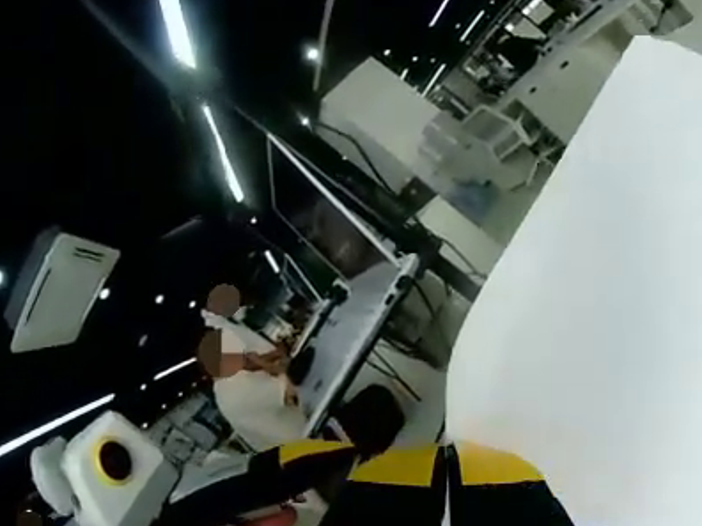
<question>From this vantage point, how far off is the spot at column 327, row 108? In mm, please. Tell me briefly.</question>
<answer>Roughly 4435 mm.</answer>
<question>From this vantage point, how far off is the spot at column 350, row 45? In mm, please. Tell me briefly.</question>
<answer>Roughly 4134 mm.</answer>
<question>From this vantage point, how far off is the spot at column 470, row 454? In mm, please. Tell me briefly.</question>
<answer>Roughly 97 mm.</answer>
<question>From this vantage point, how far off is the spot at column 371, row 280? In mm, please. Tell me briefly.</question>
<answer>Roughly 591 mm.</answer>
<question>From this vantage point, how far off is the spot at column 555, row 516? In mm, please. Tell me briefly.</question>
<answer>Roughly 60 mm.</answer>
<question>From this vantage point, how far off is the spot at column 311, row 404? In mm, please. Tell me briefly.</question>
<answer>Roughly 492 mm.</answer>
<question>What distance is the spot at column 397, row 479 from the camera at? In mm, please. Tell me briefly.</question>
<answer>It's roughly 83 mm from the lens.</answer>
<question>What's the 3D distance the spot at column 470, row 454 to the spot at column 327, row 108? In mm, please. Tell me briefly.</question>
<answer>Around 4784 mm.</answer>
